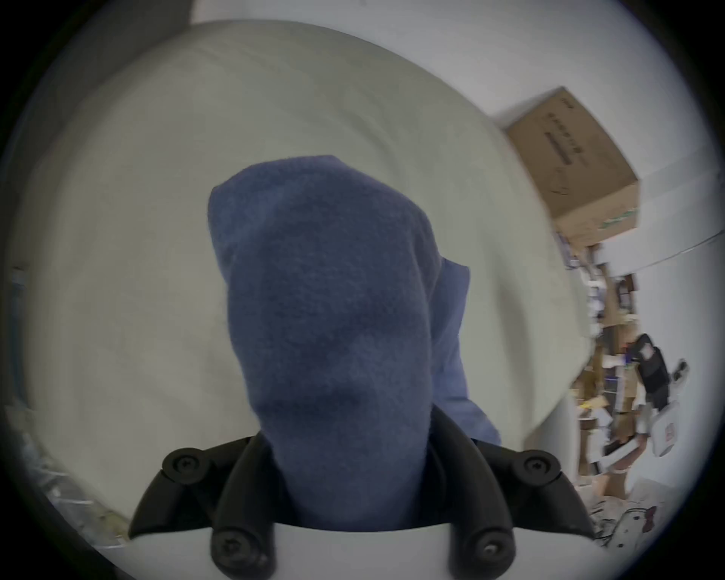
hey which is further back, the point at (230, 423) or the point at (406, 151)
The farther one is the point at (406, 151).

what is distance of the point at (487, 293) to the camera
It's roughly 0.260 meters from the lens.

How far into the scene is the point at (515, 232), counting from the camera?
Roughly 0.358 meters from the viewpoint.

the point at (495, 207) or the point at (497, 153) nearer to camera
The point at (495, 207) is closest.

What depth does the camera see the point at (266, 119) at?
Somewhere near 0.181 meters.

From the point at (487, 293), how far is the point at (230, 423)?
Straight line: 0.315 meters.

